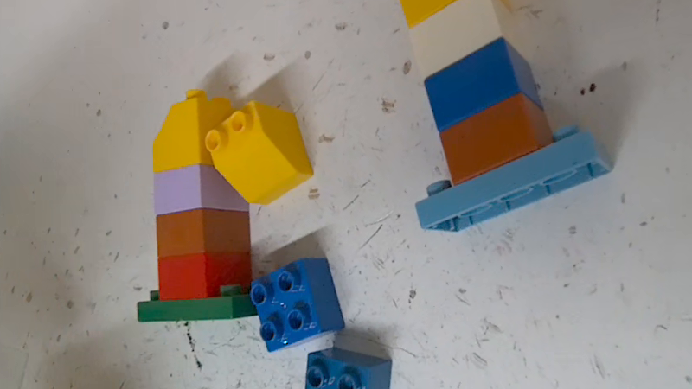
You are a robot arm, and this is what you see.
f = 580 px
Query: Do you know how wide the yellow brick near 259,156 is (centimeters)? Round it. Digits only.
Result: 4
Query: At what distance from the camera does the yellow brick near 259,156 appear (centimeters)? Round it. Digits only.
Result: 26
